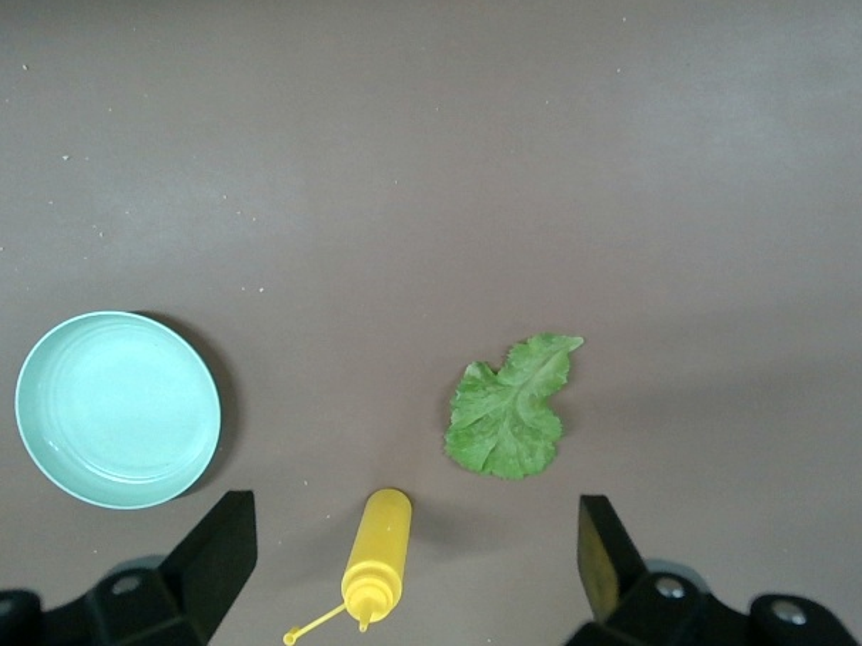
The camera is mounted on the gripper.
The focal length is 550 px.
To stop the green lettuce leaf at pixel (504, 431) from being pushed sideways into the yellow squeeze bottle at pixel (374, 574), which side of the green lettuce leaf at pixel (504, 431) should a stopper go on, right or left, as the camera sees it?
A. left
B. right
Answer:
A
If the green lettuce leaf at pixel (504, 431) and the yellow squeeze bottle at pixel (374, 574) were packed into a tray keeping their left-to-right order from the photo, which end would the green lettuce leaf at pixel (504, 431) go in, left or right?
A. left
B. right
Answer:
B
